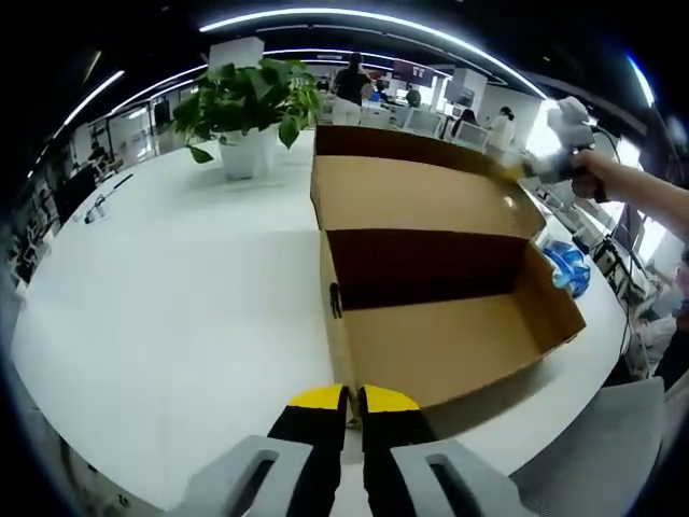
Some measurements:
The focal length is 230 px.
| camera-to-spot at pixel (422, 439) distance | 60 mm |
| which farther the spot at pixel (375, 194) or the spot at pixel (226, 220) | the spot at pixel (226, 220) |
| 3D distance between the white round counter at (172, 312) and the spot at pixel (406, 103) | 3035 mm |
| the spot at pixel (254, 411) distance from lens | 164 mm |
| the white round counter at (172, 312) z distance from camera | 212 mm |
